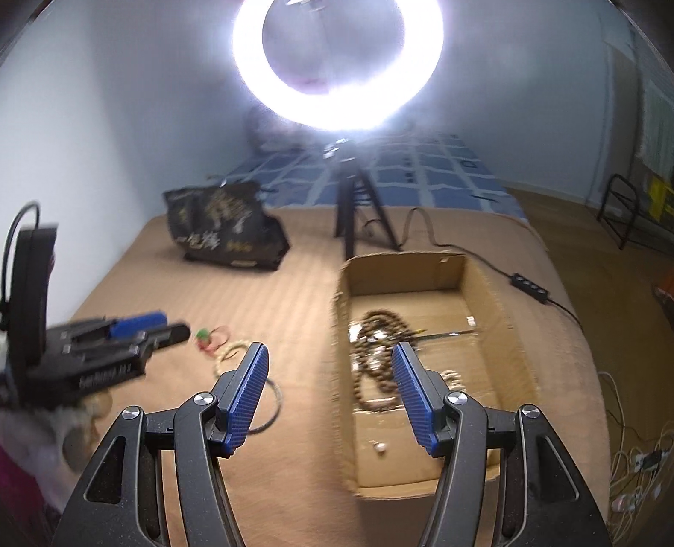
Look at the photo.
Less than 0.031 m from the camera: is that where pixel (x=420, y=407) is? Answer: no
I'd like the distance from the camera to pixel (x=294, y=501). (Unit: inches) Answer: 6.6 in
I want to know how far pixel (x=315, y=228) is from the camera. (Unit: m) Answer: 0.502 m
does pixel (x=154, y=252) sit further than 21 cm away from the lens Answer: yes
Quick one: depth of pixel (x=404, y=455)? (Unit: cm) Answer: 19.0 cm
